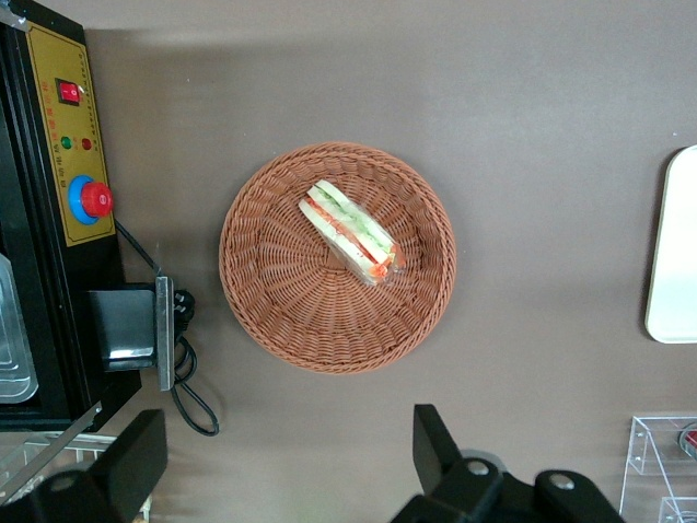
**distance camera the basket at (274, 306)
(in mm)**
Looking through the camera, the basket at (274, 306) is about 583 mm away.

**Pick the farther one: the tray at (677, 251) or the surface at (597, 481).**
In terms of distance to the camera, between the tray at (677, 251) and the surface at (597, 481) the larger belongs to the surface at (597, 481).

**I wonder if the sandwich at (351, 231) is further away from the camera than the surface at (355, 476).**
no

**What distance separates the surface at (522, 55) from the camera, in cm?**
The surface at (522, 55) lies at roughly 51.9 cm from the camera.

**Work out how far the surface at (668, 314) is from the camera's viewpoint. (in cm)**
Relative to the camera, the surface at (668, 314) sits at a depth of 58.0 cm.

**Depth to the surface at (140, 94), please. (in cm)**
The camera is separated from the surface at (140, 94) by 54.5 cm.

